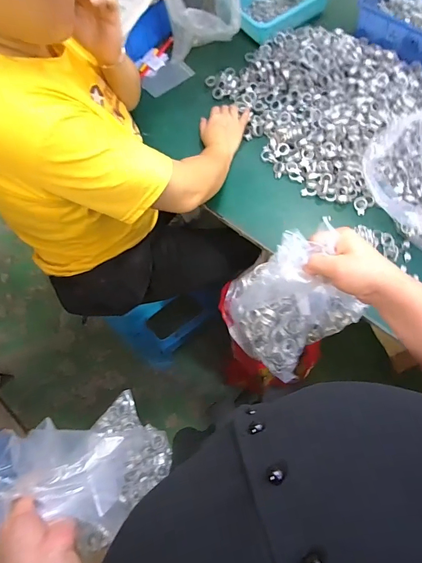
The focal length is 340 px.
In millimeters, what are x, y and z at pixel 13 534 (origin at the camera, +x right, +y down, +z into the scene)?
(-195, 254, 359)

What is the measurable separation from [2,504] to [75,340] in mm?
1073

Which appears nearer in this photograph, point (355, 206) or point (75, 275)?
point (355, 206)

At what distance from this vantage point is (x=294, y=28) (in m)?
0.841

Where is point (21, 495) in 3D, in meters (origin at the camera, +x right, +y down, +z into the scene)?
(-0.212, 0.244, 0.407)

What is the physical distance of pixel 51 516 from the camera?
423 millimetres

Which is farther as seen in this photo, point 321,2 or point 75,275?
point 321,2

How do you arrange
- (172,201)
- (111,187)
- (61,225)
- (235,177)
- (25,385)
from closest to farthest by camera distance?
(111,187)
(172,201)
(61,225)
(235,177)
(25,385)

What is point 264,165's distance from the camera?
2.447ft

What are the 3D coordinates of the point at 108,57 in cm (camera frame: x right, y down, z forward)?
(-16.3, -36.7, 58.8)

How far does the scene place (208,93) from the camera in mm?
847

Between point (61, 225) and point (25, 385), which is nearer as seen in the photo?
point (61, 225)

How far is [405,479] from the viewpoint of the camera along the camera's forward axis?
169 millimetres

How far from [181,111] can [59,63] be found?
346mm

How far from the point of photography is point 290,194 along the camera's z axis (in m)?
0.720

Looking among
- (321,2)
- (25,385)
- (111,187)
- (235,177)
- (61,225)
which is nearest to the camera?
(111,187)

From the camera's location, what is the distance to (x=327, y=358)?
122.4 cm

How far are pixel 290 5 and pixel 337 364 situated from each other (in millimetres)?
1123

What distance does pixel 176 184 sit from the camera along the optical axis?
1.832 feet

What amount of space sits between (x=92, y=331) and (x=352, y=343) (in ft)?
3.364

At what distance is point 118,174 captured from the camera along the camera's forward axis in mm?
514

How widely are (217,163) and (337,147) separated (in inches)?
10.38

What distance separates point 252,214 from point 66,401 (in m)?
1.102
